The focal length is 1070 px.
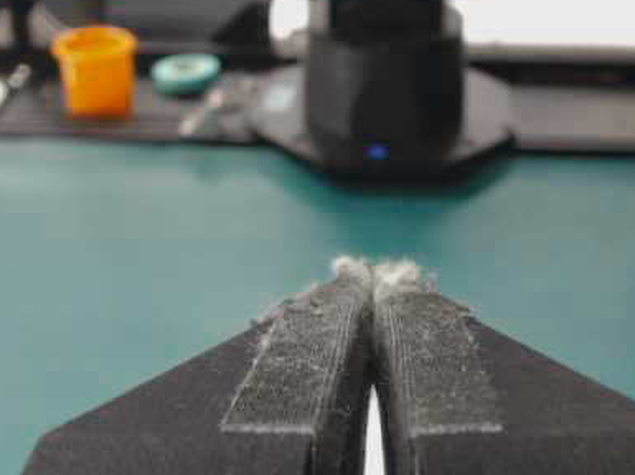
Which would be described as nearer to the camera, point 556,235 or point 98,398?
point 98,398

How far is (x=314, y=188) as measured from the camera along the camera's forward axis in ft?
2.584

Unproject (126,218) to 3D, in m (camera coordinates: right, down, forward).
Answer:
(-0.132, -0.013, 0.753)

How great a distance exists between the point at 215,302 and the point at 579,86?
17.55 inches

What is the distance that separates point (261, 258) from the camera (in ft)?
2.317

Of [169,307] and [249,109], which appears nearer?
[169,307]

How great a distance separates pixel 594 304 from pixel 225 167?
304 millimetres

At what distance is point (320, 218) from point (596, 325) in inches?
8.35

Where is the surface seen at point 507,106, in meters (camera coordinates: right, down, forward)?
(0.152, -0.105, 0.852)

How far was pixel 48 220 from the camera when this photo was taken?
2.464 feet

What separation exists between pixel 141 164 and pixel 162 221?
0.091 metres

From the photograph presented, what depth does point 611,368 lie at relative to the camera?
23.65 inches

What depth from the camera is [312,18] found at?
2.563 ft

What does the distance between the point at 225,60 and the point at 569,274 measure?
15.63 inches

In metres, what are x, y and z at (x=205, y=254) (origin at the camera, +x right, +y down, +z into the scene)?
(-0.073, 0.011, 0.709)

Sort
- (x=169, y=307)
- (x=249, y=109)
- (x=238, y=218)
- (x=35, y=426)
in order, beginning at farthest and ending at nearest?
(x=249, y=109) > (x=238, y=218) > (x=169, y=307) > (x=35, y=426)

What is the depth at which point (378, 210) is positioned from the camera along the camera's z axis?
0.761 meters

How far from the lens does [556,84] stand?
0.950 m

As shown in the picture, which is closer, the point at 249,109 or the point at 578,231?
the point at 578,231

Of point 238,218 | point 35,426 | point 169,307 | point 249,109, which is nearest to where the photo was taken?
point 35,426

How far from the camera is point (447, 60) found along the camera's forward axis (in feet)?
2.510

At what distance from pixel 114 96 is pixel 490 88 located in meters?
0.305

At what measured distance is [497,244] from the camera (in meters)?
0.719
